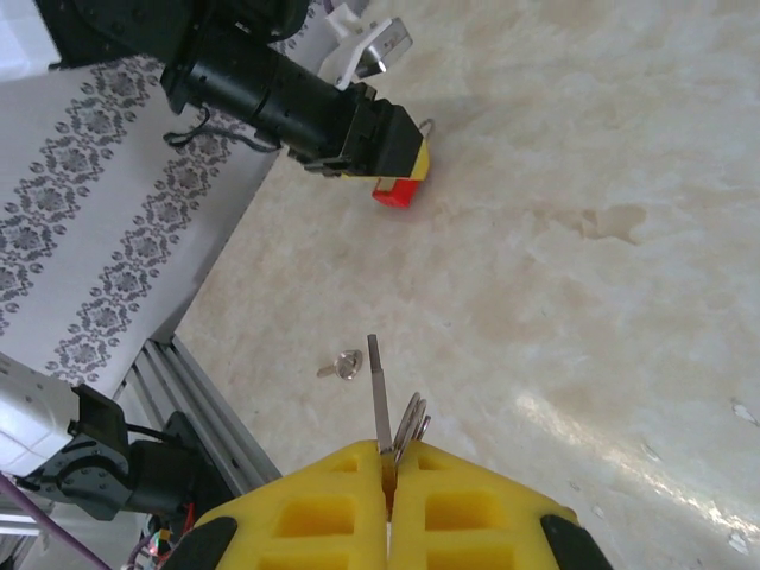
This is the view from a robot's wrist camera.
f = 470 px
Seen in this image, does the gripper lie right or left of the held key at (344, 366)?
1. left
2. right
2

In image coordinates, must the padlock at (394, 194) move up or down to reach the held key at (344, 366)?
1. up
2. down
2

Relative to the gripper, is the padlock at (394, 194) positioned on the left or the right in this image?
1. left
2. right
2

